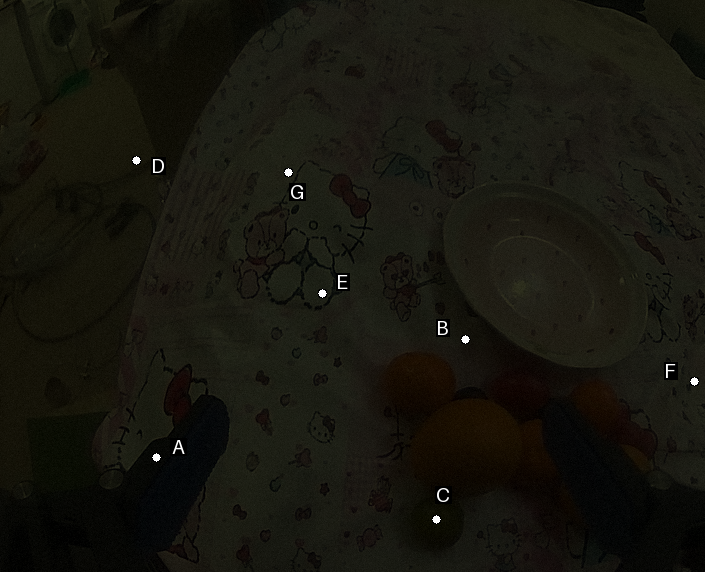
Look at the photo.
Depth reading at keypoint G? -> 12.3 inches
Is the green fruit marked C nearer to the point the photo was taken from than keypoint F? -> yes
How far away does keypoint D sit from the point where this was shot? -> 44.6 inches
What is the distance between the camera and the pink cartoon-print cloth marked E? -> 10.1 inches
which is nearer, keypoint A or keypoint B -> keypoint A
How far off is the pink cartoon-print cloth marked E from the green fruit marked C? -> 6.4 inches
